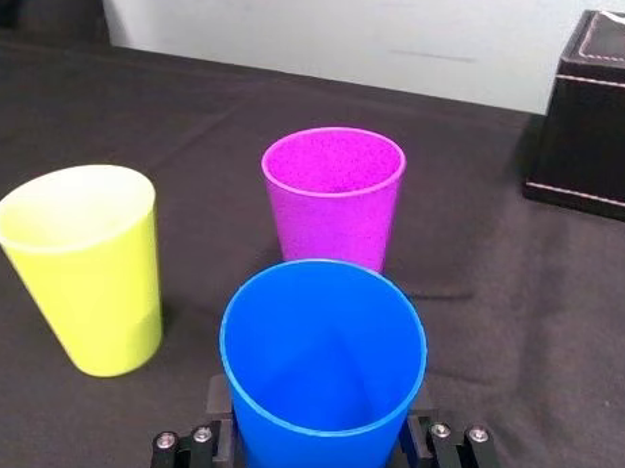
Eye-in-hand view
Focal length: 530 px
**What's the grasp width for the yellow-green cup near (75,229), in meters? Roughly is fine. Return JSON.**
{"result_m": 0.06}

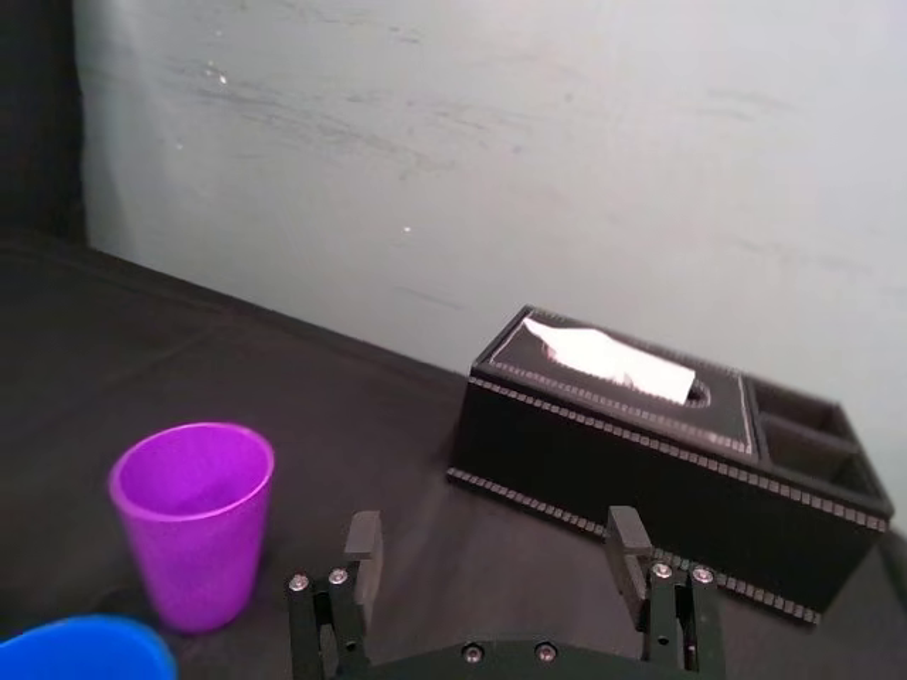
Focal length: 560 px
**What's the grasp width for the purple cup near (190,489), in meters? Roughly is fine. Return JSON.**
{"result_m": 0.06}

